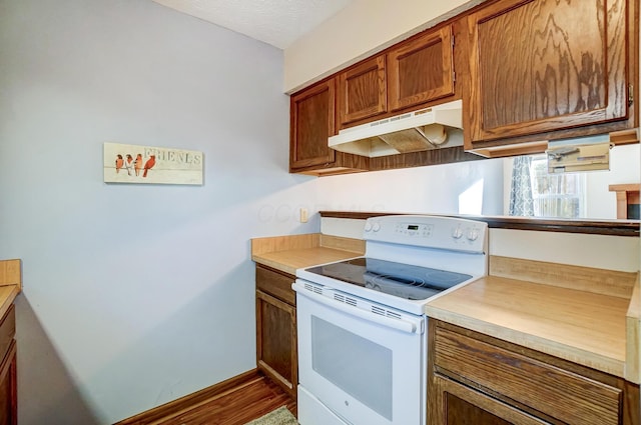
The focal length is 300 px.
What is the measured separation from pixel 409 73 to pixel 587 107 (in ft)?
2.46

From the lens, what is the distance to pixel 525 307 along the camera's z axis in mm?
1028

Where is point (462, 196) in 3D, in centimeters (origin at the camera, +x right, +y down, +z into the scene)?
(126, -14, 267)

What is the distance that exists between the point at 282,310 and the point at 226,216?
69cm

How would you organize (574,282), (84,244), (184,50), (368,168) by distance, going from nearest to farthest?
(574,282)
(84,244)
(184,50)
(368,168)

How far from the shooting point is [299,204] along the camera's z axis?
2.31 m

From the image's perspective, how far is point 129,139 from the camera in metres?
1.60

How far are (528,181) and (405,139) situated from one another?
149cm

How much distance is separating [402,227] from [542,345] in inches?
37.6

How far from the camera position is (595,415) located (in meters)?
0.74

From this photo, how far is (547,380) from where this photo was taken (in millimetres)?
804

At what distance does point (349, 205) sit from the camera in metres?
2.55

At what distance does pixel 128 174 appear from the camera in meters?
1.59

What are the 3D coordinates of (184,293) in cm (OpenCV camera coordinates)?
(-81, 48, 180)

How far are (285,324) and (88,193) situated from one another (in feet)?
4.10

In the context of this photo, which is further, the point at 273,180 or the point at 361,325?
the point at 273,180

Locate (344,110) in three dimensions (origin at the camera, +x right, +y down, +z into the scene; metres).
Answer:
(0.14, -0.61, 1.81)

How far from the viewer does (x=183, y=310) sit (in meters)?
1.80

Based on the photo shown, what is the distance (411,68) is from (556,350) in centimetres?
130

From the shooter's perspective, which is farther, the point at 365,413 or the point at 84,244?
the point at 84,244

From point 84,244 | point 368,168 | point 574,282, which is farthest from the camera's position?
point 368,168

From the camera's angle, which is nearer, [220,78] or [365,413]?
[365,413]

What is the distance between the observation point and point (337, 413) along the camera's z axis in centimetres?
140
